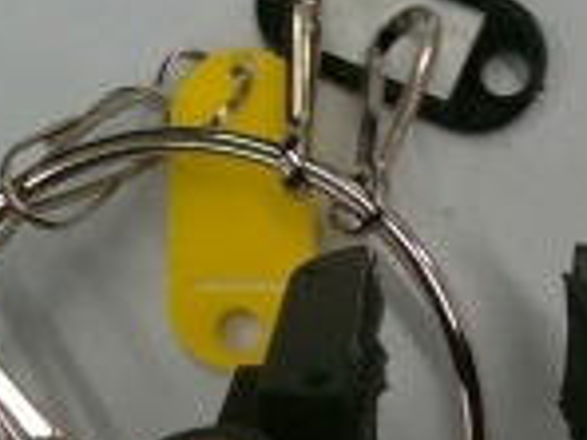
| the surface at (x=450, y=394) range from camera (cm) | 12.3 |
| yellow tag position in the image | (x=224, y=243) |
| Distance (the surface at (x=414, y=208), the surface at (x=351, y=61)) (cm) | 2.5 |
| pixel of the black tag | (x=414, y=41) |
